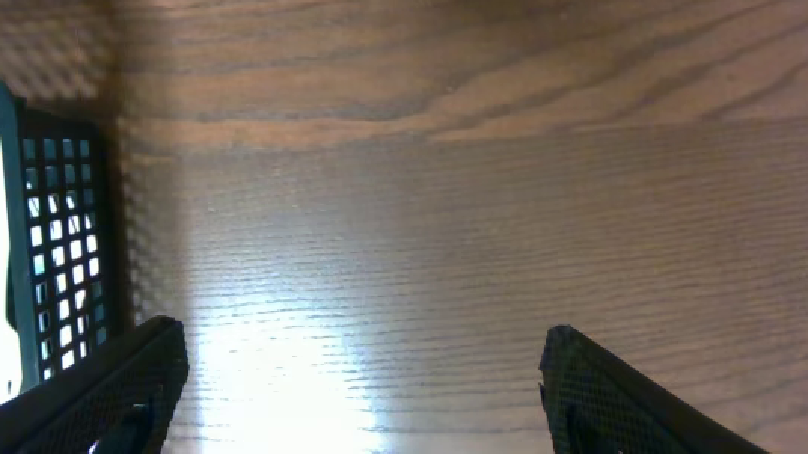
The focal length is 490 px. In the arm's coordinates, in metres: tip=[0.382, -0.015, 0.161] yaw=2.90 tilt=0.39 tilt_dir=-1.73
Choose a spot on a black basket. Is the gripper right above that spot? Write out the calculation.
Black basket: at (65, 258)
Going straight down, the gripper lands at: (373, 233)
Gap right in the picture ≈ -0.139 m
Gap up in the picture ≈ -0.005 m
Picture right, in the arm's axes = (cos(yaw), sin(yaw)) = (cos(2.90), sin(2.90)) = (-0.971, 0.239)
Picture up, in the arm's axes = (-sin(yaw), cos(yaw)) = (-0.239, -0.971)
Move = gap right × picture right + gap up × picture up = -0.139 × (-0.971, 0.239) + (-0.005) × (-0.239, -0.971) = (0.136, -0.028) m
New position = tip + move = (0.382, -0.015) + (0.136, -0.028) = (0.518, -0.043) m
Distance to move = √(0.136² + (-0.028)²) = 0.139 m
Lined up (within 0.02 m)? 0.139 ≥ 0.02, so no
